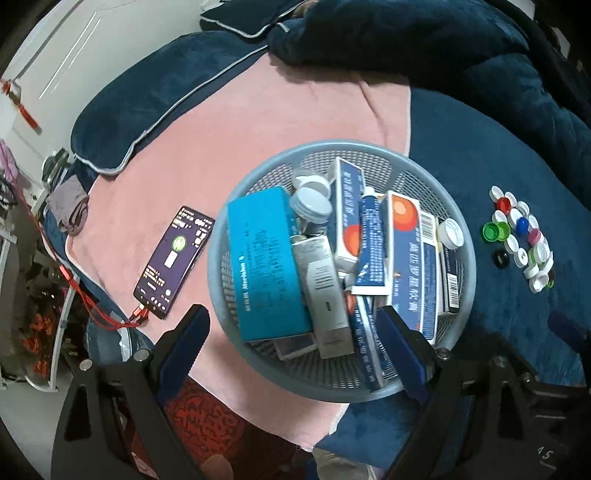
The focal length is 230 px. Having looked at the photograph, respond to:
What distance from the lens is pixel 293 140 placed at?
34.4cm

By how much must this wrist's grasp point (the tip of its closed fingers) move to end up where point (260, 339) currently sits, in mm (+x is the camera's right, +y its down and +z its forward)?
(-25, 34, 25)

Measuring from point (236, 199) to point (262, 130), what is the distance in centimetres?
22.7

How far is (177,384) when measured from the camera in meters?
0.07

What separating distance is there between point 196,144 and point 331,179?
0.27 metres

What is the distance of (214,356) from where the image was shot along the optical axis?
0.24 m

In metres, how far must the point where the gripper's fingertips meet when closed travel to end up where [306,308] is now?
0.03

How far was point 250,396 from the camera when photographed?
22.5 centimetres

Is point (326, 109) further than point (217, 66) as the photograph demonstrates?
No

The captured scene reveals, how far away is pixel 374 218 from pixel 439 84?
0.51 meters

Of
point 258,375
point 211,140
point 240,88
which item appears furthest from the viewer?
point 240,88

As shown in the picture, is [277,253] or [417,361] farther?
[277,253]

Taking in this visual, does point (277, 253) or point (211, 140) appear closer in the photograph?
point (277, 253)

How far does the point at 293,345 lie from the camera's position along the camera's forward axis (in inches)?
6.73

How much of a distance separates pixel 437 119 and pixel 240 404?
1.960 feet

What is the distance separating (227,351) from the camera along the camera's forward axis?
0.802 feet

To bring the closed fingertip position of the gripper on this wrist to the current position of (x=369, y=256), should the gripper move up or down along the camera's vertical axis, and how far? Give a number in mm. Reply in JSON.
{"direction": "up", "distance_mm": 27}

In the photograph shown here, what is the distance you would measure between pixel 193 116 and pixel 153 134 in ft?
0.31

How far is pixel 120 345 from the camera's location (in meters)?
0.52

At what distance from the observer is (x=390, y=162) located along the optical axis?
227 mm

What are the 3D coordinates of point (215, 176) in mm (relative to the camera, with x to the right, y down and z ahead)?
(-122, -107, 324)

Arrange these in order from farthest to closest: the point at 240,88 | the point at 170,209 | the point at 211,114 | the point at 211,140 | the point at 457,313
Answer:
the point at 240,88 > the point at 211,114 > the point at 211,140 > the point at 170,209 > the point at 457,313

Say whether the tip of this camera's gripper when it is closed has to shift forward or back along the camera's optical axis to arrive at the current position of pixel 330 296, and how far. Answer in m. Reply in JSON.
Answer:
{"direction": "forward", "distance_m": 0.024}

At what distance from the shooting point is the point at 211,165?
13.10 inches

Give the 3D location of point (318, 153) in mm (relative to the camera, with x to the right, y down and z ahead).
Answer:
(26, -103, 237)

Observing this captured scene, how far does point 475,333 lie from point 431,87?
56.8 cm

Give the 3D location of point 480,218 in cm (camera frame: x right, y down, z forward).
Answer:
(28.3, -4.3, 26.2)
